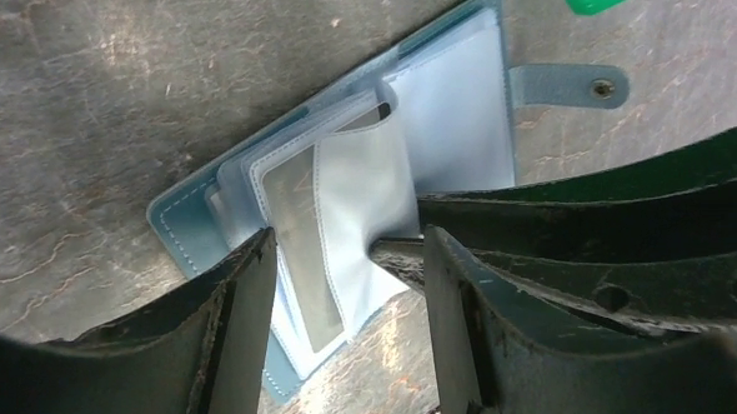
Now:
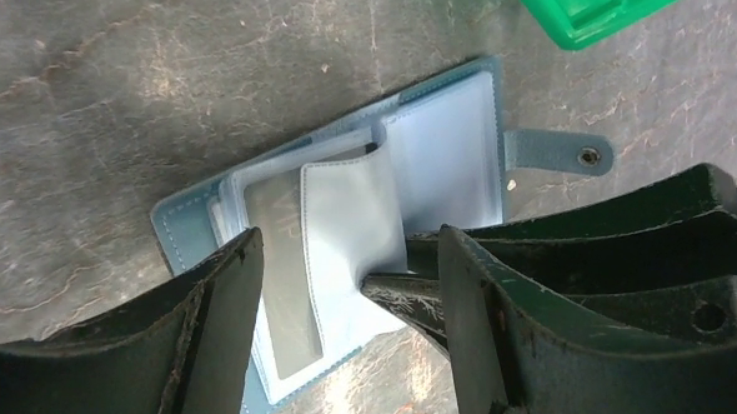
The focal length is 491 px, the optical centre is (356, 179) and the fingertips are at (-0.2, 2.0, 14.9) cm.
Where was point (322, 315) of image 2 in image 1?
[339, 291]
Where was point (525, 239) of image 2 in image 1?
[546, 202]
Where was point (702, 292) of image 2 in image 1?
out of view
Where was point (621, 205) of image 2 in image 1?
[647, 168]
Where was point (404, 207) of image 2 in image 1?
[415, 166]
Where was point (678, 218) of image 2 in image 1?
[712, 182]
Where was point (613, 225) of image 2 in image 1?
[639, 189]
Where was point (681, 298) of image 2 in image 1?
[716, 267]
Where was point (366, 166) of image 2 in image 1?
[379, 133]
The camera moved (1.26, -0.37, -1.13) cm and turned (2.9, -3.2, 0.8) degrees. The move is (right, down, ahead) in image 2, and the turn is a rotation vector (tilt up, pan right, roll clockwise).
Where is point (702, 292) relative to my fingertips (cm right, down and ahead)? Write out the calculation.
Same point in image 1: out of view, so can't triangulate
Depth ≈ 13.2 cm
Right of the camera ≈ 9.5 cm
Down from the camera ≈ 3.1 cm
Offset = (right, down, depth) - fingertips = (9.5, 3.1, 13.2) - (-0.2, 2.0, 14.9) = (9.7, 1.1, -1.7) cm
Between the fingers? no
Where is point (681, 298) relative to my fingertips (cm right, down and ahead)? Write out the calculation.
Same point in image 1: (716, 267)
Lens distortion: small
Without the rotation = (716, 267) rotated by (-2.9, 3.2, -0.8) degrees = (766, 292)
Parallax in x = 766 - 681 = 85 px
Pixels from centre = 766 - 356 = 410 px
Depth = (focal length × move right - pixels from centre × move ahead) / parallax = (491 × 1.26 - 410 × (-1.13)) / 85 = (618.66 - (-463.3)) / 85 = 1081.96 / 85 = 12.7 cm
Right of the camera = (x - centre x) × depth / focal length = (681 - 356) × 12.7 / 491 = 8.4 cm
Down from the camera = (y - centre y) × depth / focal length = (298 - 179) × 12.7 / 491 = 3.1 cm
Offset = (right, down, depth) - fingertips = (8.4, 3.1, 12.7) - (-0.2, 2.0, 14.9) = (8.6, 1.1, -2.2) cm
Between the fingers? no
